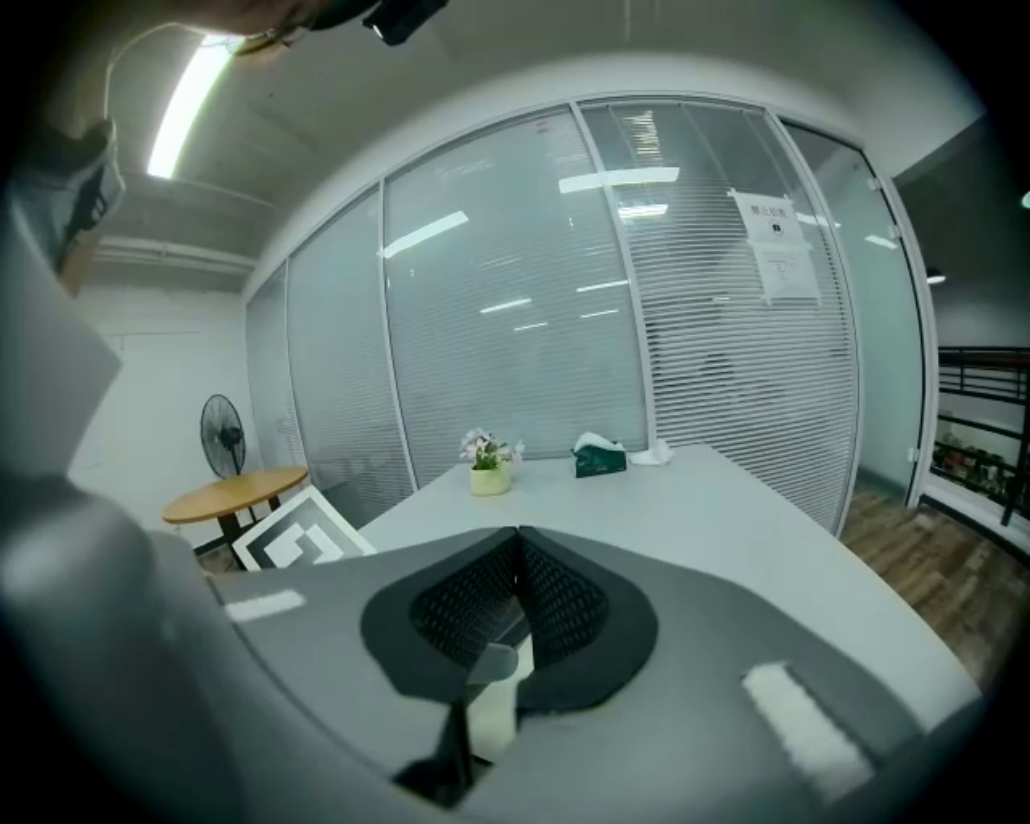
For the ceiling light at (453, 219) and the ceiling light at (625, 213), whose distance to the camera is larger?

The ceiling light at (453, 219)

